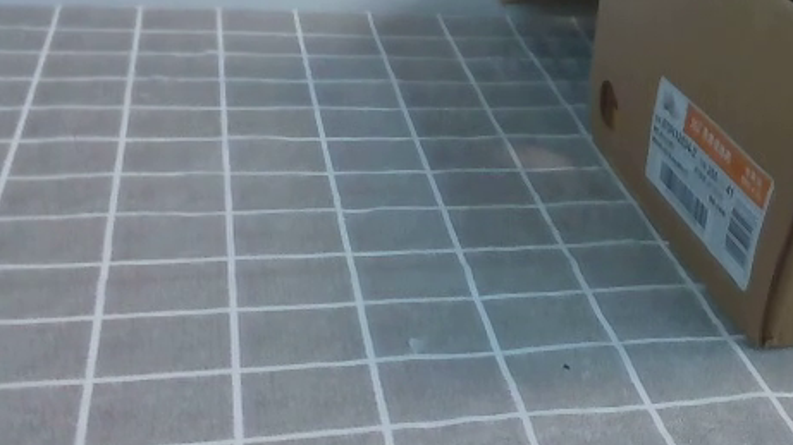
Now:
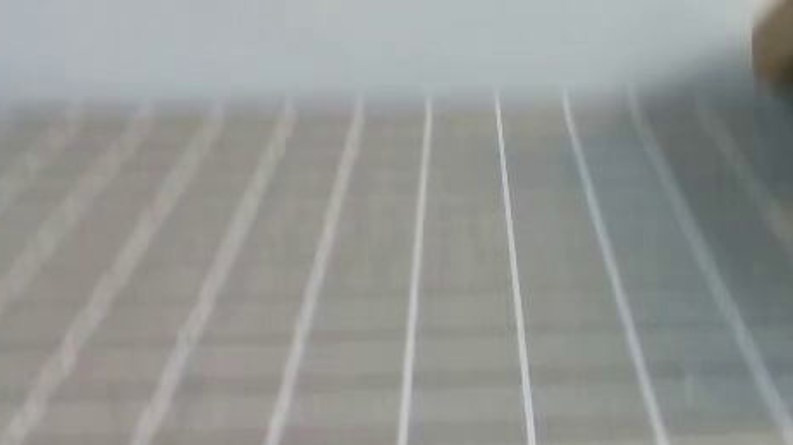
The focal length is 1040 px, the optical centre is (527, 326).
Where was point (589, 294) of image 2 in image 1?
[311, 245]
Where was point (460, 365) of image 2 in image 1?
[157, 334]
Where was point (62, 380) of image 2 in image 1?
out of view
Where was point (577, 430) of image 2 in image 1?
[289, 410]
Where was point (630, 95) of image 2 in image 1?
[366, 9]
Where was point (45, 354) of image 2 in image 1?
out of view
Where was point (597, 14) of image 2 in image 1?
out of view
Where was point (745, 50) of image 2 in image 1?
out of view
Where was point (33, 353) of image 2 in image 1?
out of view
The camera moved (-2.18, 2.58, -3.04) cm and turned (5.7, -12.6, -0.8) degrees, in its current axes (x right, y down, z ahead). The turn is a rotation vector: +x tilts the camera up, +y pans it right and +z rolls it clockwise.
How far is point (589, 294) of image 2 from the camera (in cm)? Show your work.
Match in image 1: (311, 245)
Lens distortion: small
With the camera's turn undone = (311, 245) rotated by (-5.7, 12.6, 0.8) degrees = (544, 348)
Shift in y = 348 - 294 = 54 px
Pixels from centre = 348 - 326 = 22 px
Depth = (focal length * move down - pixels from centre * move ahead) / shift = (1040 * 2.58 - 22 * (-3.04)) / 54 = (2683.2 - (-66.88)) / 54 = 2750.08 / 54 = 50.9 cm
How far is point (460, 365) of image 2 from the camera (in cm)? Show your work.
Match in image 1: (157, 334)
Lens distortion: small
With the camera's turn undone = (157, 334) rotated by (-5.7, 12.6, 0.8) degrees = (398, 432)
Shift in y = 432 - 365 = 67 px
Pixels from centre = 432 - 326 = 106 px
Depth = (focal length * move down - pixels from centre * move ahead) / shift = (1040 * 2.58 - 106 * (-3.04)) / 67 = (2683.2 - (-322.24)) / 67 = 3005.44 / 67 = 44.9 cm
